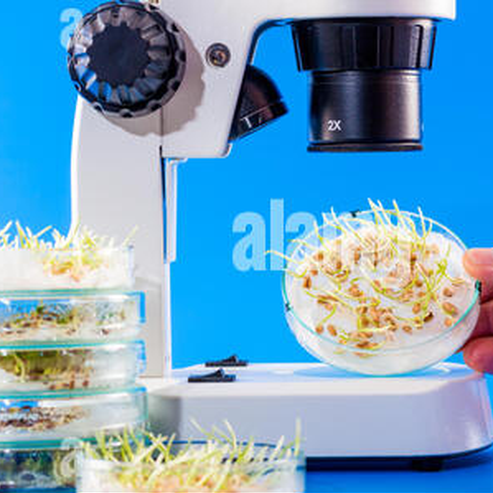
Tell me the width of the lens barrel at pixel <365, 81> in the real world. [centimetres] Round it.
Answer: Maybe 6 centimetres.
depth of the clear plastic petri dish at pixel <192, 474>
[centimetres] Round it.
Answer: Maybe 64 centimetres.
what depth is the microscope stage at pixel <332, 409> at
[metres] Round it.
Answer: About 0.76 metres from the camera.
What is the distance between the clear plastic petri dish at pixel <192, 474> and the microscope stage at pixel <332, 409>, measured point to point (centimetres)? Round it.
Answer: Around 14 centimetres.
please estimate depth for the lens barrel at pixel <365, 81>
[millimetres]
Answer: It's roughly 779 millimetres from the lens.
